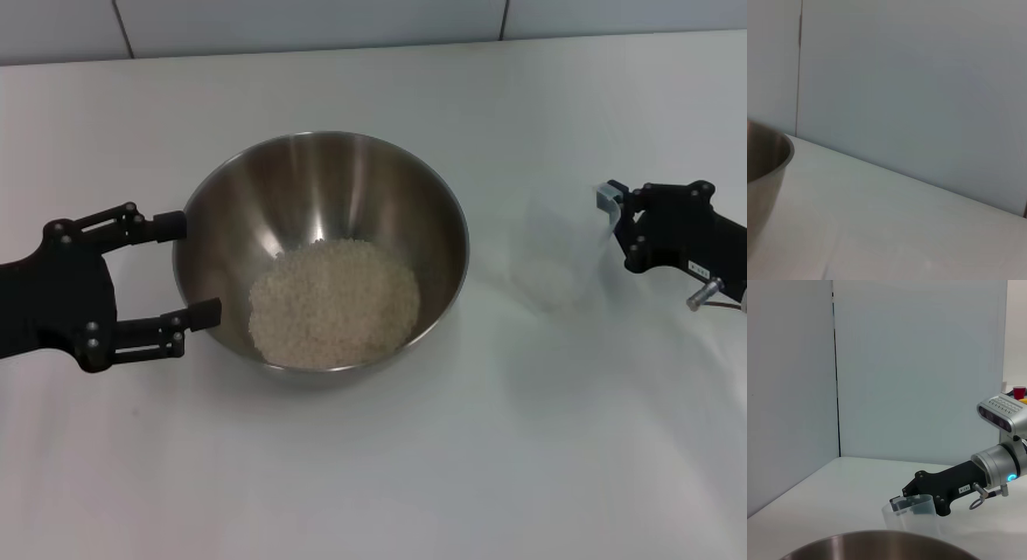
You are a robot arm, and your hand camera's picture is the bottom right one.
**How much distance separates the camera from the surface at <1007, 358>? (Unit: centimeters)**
251.2cm

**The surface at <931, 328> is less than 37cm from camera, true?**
no

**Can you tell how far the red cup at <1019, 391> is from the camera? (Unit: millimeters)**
2013mm

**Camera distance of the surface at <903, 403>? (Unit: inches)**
35.4in

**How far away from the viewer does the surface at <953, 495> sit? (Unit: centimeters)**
52.8cm

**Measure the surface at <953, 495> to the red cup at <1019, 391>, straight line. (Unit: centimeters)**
163.2cm

